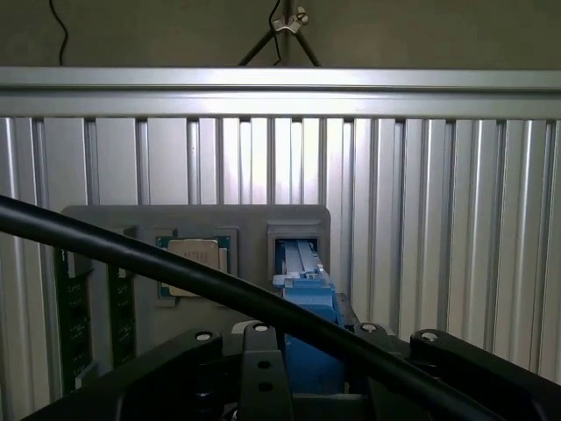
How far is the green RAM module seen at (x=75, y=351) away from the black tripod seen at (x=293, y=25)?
700 millimetres
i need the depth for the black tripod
715 millimetres
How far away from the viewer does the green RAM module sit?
254 millimetres
